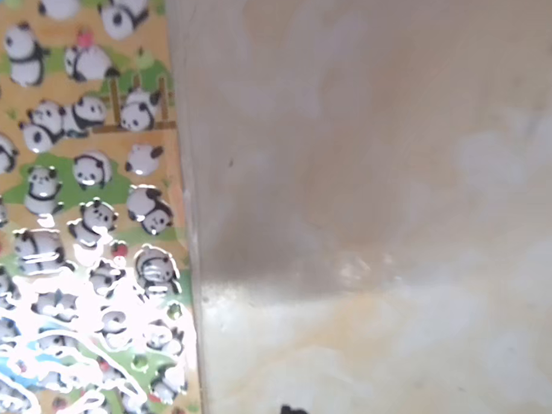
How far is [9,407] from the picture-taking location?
122mm

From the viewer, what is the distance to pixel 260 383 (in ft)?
0.43

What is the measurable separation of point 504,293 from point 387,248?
0.132ft

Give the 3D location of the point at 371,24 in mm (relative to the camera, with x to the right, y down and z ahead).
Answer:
(23, -42, 104)

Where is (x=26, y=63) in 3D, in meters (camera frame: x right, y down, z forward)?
(-0.062, -0.033, 0.094)

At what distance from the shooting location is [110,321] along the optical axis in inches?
4.66

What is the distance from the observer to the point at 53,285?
112 mm

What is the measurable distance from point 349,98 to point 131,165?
0.197ft

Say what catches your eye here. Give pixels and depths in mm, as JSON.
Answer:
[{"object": "panda sheet", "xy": [34, 207], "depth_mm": 104}]

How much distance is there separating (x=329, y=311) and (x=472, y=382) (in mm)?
56

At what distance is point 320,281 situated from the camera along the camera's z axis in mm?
124

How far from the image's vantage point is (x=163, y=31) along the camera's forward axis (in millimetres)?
97

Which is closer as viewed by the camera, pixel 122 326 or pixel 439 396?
pixel 122 326

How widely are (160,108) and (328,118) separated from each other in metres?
0.04

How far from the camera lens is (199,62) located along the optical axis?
0.331 feet

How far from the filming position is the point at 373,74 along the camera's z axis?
10.8cm

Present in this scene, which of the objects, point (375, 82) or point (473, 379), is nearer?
point (375, 82)
